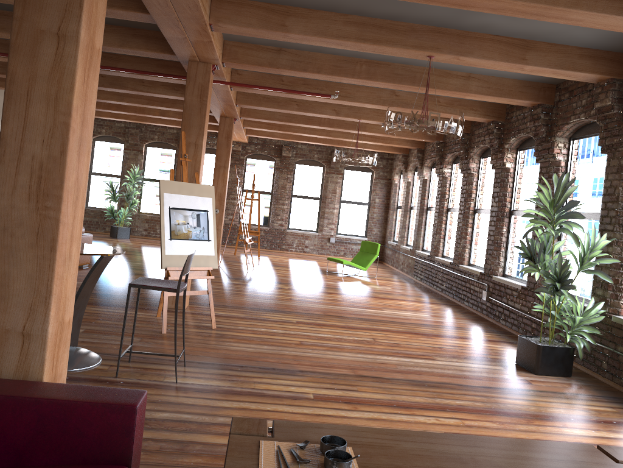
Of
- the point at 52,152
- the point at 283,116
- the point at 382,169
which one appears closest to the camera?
the point at 52,152

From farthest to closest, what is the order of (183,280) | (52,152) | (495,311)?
(495,311) → (183,280) → (52,152)

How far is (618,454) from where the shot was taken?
229 centimetres

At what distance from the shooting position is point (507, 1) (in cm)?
400

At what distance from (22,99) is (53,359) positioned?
1.14 metres

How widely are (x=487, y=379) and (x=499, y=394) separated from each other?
42cm

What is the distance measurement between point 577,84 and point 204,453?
5.96m

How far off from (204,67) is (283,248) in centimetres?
981

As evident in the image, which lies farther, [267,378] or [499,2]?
[267,378]

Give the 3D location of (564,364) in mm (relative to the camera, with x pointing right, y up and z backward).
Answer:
(2587, -1591, -5516)

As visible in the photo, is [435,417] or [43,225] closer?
[43,225]

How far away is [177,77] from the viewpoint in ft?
24.5

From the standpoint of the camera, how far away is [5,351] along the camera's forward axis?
231 cm

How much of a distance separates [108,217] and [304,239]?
558 cm

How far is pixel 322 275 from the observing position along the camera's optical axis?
1170 cm

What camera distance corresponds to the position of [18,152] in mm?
2303

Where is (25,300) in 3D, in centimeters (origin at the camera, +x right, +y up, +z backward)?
(-123, -39, -231)

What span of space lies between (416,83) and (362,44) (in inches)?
68.0

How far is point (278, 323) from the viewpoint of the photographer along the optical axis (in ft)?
21.4

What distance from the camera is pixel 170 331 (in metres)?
5.62

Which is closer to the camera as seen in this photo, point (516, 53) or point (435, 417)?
point (435, 417)

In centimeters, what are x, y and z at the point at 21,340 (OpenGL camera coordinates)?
(-125, -56, -232)

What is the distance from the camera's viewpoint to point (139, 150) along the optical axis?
15.6 metres
